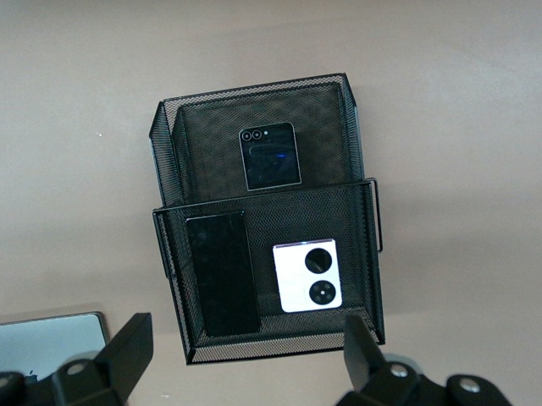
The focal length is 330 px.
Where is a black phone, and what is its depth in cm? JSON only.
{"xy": [217, 237], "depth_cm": 39.9}
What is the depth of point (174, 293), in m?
0.40
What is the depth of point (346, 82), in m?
0.40
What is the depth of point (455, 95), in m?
0.48
